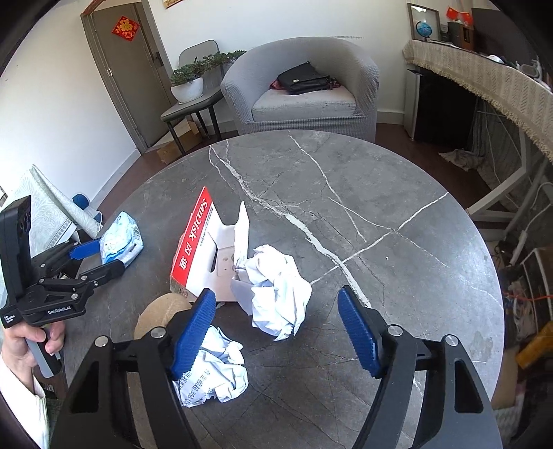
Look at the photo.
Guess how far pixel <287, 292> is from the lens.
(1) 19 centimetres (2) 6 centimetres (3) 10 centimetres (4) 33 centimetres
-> 3
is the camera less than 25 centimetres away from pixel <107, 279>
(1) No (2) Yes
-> 2
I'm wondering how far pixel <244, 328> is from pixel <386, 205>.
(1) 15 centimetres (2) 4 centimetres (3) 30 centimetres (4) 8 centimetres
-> 1
